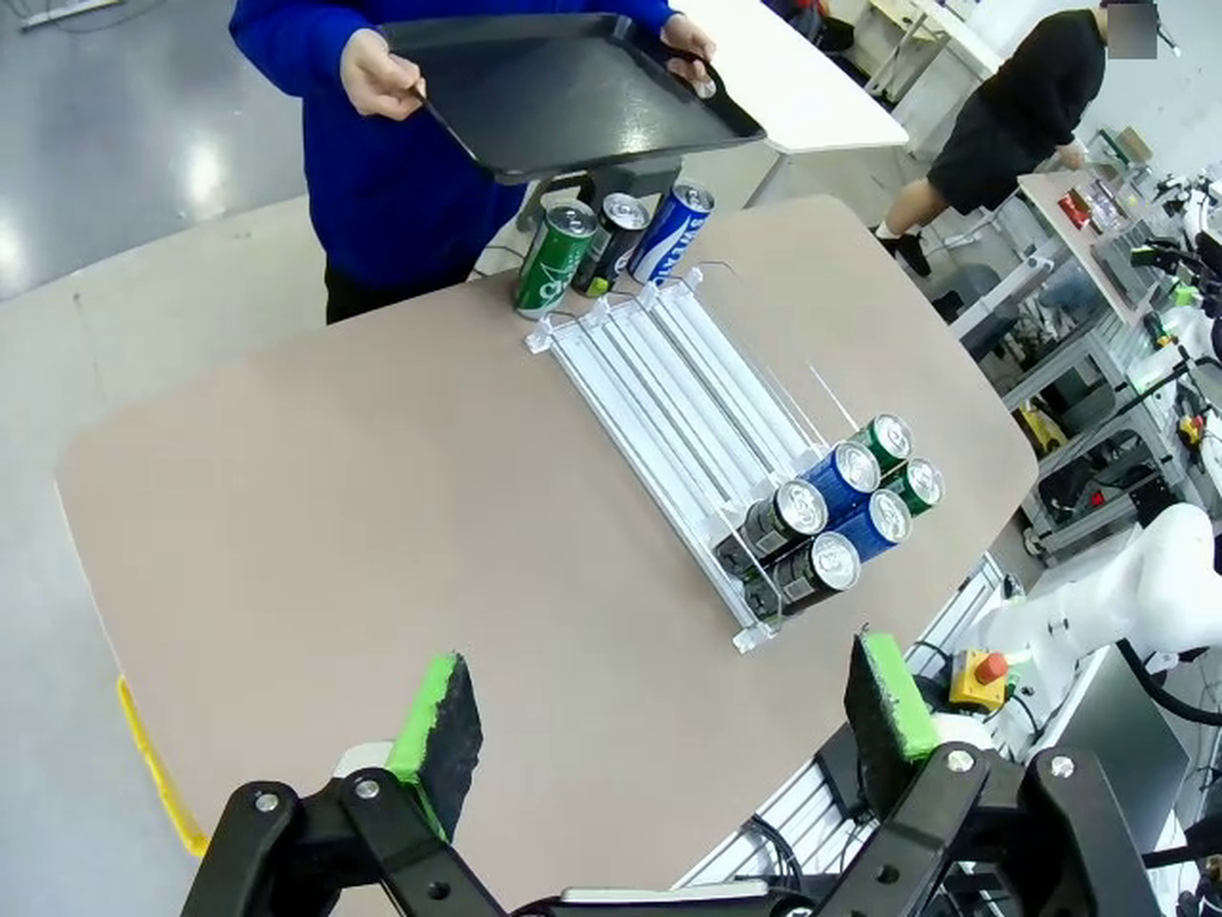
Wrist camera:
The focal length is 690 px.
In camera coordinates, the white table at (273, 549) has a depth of 511 mm.
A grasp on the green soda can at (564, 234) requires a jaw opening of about 46 mm.
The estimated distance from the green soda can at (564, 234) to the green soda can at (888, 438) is 361 mm.
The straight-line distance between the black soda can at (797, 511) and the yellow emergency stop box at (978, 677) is 507 mm.
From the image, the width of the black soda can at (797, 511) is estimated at 47 mm.
